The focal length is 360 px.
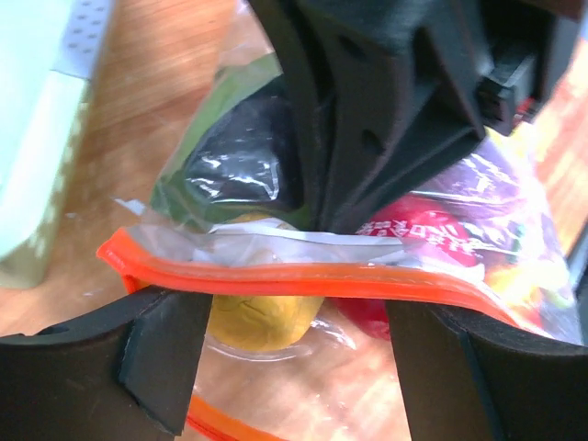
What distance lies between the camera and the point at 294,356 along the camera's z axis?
19.5 centimetres

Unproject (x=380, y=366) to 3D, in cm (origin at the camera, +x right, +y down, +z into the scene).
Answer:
(4.8, 8.5, 21.3)

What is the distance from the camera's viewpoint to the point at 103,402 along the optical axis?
0.224 feet

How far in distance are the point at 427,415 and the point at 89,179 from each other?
0.182 metres

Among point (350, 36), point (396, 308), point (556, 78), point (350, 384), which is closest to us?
point (350, 36)

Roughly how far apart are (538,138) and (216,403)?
0.386 m

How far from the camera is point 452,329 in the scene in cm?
8.2

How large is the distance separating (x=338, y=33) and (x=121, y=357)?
0.250ft

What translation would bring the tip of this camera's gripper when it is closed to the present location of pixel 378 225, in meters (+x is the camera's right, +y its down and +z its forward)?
(0.034, -0.018, 0.005)

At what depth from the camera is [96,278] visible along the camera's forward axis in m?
0.169

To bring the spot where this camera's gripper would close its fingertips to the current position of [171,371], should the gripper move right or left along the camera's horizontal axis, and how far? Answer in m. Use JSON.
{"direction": "left", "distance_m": 0.036}

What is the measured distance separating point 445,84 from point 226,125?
0.284ft

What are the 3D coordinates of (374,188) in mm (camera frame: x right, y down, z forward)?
(27, -12, 128)

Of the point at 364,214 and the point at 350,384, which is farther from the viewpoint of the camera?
the point at 350,384

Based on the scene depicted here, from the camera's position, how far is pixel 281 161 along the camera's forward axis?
0.142 m

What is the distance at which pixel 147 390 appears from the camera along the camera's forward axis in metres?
0.086

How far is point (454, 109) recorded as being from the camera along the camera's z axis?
0.358 ft

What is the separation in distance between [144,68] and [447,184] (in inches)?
7.31

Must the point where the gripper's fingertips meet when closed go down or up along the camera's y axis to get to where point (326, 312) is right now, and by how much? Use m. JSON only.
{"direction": "down", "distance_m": 0.033}

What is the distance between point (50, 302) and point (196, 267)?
10.2 centimetres

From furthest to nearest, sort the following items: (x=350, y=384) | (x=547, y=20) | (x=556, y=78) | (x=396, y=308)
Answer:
(x=350, y=384)
(x=396, y=308)
(x=556, y=78)
(x=547, y=20)

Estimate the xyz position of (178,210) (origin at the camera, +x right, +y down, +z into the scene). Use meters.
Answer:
(-0.048, -0.005, 0.142)

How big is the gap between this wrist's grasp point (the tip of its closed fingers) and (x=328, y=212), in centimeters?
3.0

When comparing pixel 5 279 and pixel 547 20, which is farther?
pixel 5 279

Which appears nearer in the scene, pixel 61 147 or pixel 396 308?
pixel 61 147

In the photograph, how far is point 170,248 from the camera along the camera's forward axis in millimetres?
110

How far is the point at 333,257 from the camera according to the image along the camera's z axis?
10.6 cm
